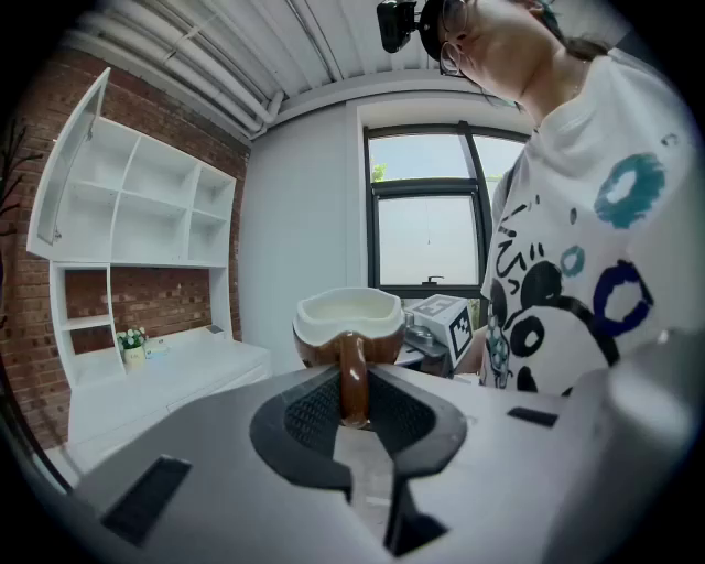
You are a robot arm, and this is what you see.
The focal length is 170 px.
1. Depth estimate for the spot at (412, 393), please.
0.063 m
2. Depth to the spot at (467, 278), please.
1.199 m
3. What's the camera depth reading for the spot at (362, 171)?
1.120 m
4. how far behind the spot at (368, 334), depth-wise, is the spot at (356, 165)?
0.944 m
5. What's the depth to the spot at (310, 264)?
1.142 m
